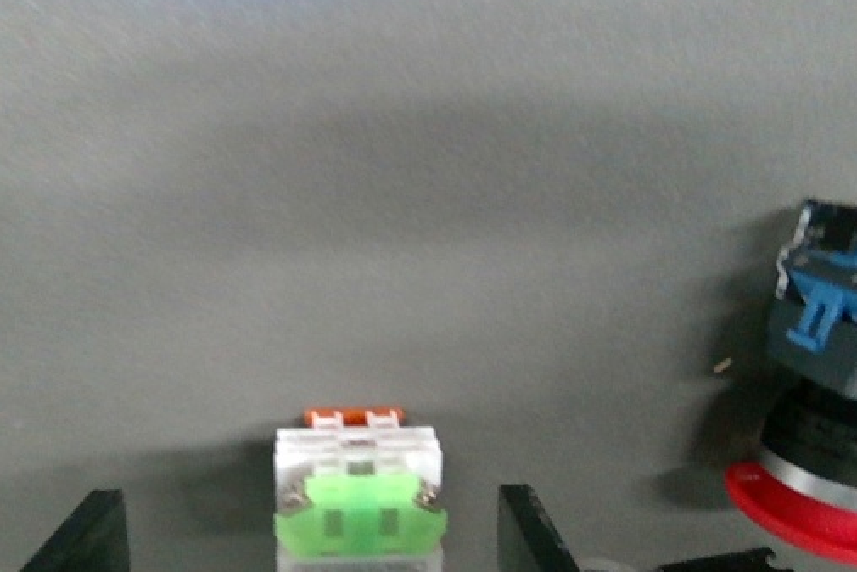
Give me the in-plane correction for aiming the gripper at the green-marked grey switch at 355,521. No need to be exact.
Right 10 mm; up 13 mm.
